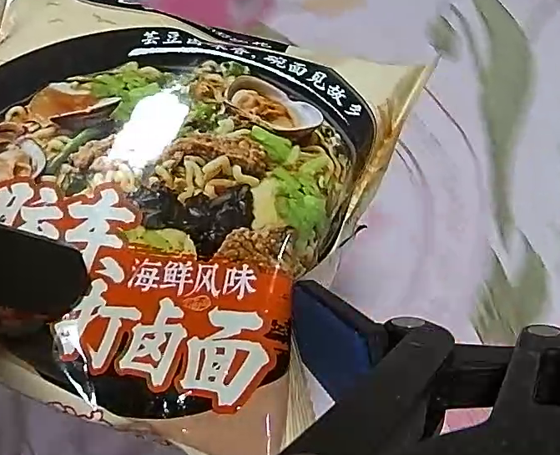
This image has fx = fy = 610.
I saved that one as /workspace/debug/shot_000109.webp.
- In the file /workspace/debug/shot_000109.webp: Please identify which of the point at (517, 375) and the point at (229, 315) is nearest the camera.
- the point at (517, 375)
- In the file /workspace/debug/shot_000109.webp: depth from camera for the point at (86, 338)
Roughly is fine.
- 13 centimeters
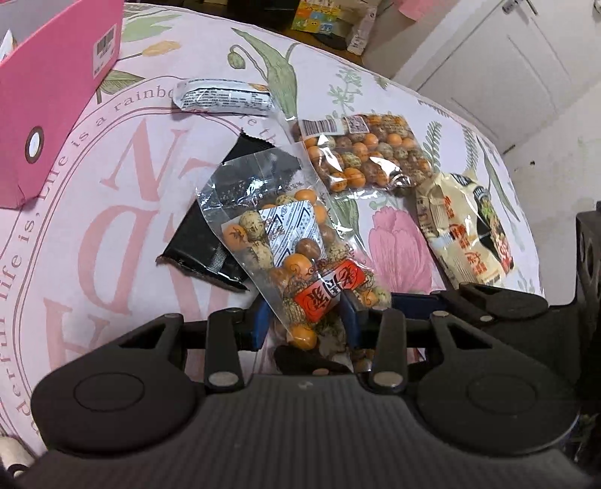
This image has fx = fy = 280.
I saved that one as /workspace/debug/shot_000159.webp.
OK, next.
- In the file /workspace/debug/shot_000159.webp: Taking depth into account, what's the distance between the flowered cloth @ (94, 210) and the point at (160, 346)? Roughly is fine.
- 14 centimeters
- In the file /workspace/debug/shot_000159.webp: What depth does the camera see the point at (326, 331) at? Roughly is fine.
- 15 centimeters
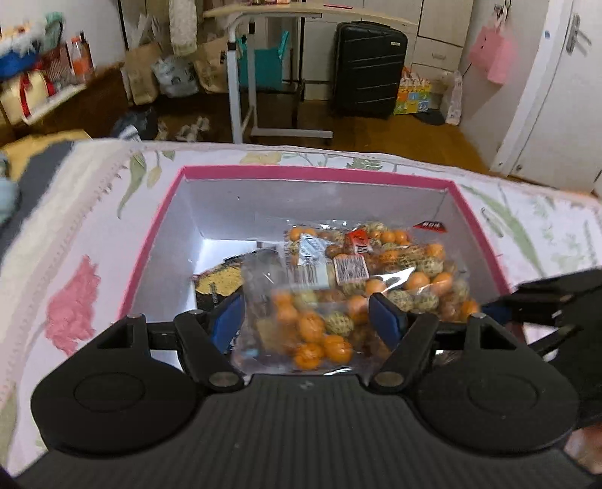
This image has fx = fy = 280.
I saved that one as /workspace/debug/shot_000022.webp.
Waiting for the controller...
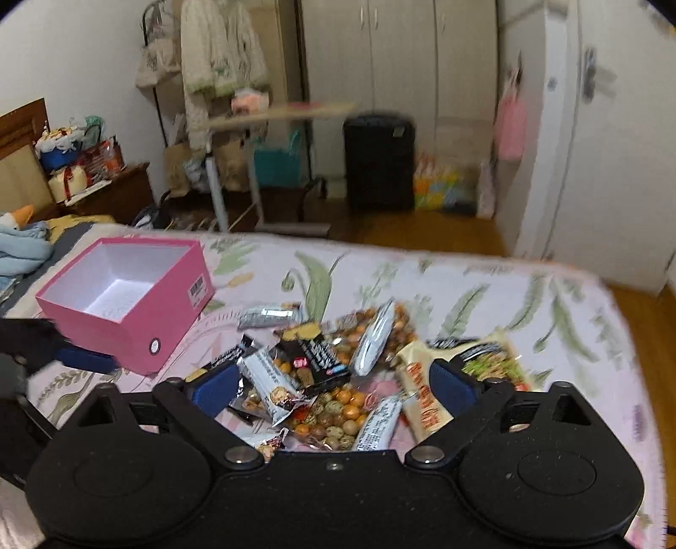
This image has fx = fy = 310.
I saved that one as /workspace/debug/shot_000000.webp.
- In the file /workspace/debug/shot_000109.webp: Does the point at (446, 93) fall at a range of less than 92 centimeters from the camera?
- yes
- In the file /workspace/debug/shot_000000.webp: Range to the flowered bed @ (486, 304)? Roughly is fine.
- 45 centimeters
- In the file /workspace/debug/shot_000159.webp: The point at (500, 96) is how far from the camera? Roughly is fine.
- 107 centimeters
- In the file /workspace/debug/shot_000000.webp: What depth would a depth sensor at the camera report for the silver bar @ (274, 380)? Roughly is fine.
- 31 centimeters
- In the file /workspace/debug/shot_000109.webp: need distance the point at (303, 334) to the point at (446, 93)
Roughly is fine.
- 34 centimeters
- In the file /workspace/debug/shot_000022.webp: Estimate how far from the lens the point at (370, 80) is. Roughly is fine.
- 129 centimeters
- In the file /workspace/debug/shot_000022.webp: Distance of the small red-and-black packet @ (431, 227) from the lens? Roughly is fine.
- 30 centimeters
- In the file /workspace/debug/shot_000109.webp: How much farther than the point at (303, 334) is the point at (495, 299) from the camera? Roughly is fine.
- 21 centimeters
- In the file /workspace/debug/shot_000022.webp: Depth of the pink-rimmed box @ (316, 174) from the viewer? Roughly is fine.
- 26 centimeters
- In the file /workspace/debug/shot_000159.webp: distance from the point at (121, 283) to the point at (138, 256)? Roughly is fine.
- 2 centimeters
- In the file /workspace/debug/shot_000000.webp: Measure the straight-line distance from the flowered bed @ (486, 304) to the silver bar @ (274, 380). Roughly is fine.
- 34 centimeters
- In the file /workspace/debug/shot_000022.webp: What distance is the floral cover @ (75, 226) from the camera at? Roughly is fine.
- 34 centimeters
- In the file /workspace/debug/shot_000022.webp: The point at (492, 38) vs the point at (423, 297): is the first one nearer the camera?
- no
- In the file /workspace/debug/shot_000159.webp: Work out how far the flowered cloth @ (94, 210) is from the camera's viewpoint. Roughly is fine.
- 15 centimeters
